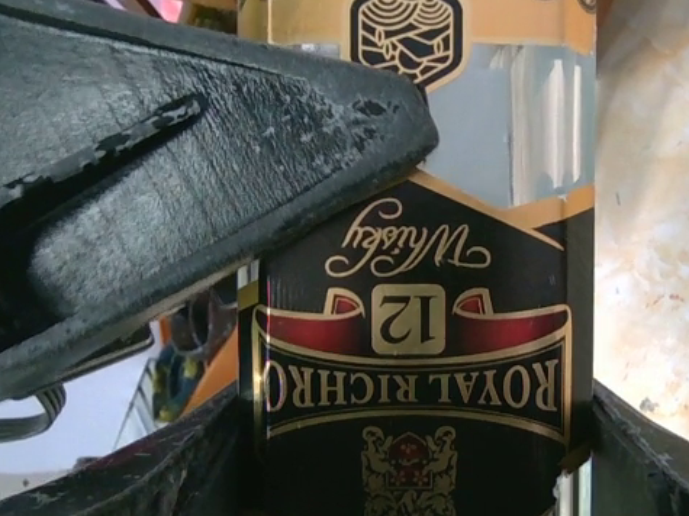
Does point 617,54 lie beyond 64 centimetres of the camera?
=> No
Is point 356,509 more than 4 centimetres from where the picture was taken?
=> Yes
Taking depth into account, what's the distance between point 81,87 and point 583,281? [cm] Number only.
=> 8.5
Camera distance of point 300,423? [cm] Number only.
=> 10.5
